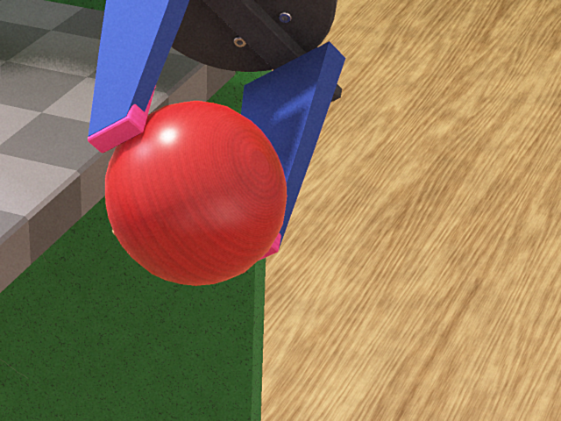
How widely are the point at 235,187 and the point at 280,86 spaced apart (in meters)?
0.109

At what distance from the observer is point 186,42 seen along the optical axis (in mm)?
609

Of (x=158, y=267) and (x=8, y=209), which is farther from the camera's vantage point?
(x=8, y=209)

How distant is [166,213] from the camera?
1.613 feet

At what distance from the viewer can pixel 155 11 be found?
0.529 m

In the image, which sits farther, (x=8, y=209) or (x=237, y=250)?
(x=8, y=209)

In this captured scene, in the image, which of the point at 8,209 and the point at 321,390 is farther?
the point at 321,390

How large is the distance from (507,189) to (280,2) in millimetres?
1975

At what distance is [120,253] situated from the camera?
1130 mm

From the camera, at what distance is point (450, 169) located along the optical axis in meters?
2.584

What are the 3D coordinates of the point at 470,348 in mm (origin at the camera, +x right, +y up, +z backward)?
(256, -186, -2122)

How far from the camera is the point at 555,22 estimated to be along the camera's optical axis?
3169 millimetres

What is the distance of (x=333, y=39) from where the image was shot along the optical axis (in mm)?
3057

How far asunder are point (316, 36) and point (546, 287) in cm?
172.0

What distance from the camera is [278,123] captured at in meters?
0.579

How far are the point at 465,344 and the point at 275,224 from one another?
1650 millimetres

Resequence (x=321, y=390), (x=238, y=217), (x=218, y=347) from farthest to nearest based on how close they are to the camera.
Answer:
(x=321, y=390), (x=218, y=347), (x=238, y=217)

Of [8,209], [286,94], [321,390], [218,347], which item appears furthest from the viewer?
[321,390]

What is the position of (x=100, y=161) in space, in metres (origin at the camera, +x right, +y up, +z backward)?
(-0.097, 0.026, -0.844)

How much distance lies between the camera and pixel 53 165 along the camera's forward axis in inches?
32.61

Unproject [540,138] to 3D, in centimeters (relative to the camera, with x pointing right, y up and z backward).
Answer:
(44.6, 12.4, -269.9)

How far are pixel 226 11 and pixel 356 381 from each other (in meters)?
1.495
